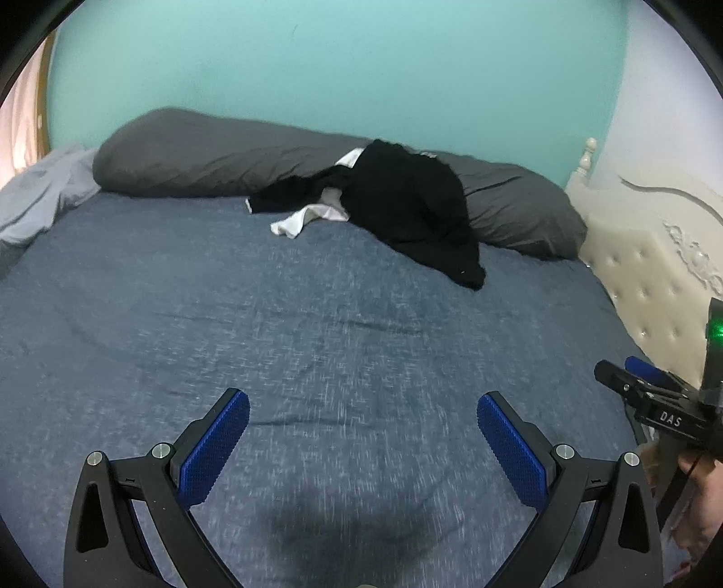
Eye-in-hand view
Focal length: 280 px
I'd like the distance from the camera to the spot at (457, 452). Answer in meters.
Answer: 0.325 meters
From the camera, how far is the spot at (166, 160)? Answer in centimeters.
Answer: 54.6 centimeters
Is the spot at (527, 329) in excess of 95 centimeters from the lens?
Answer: no
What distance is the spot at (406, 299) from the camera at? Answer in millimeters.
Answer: 539 millimeters
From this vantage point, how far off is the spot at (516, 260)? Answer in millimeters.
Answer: 801 millimeters
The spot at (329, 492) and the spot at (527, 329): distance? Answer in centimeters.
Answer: 53.5 centimeters
